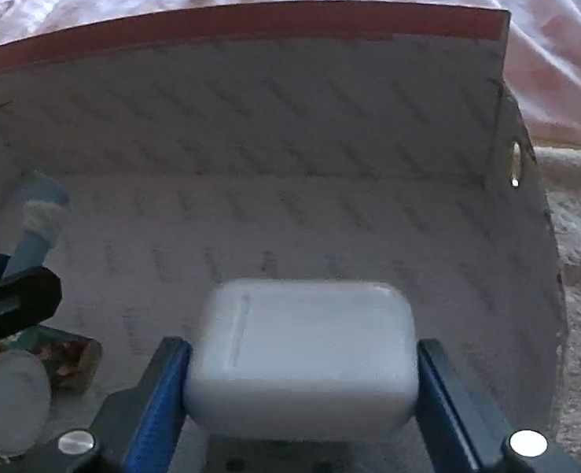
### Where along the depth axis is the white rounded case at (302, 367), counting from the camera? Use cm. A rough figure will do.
10 centimeters

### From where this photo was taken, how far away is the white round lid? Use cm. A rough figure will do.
14 centimeters

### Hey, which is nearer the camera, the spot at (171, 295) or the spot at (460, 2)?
the spot at (171, 295)

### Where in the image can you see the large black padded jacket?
This photo doesn't show any large black padded jacket.

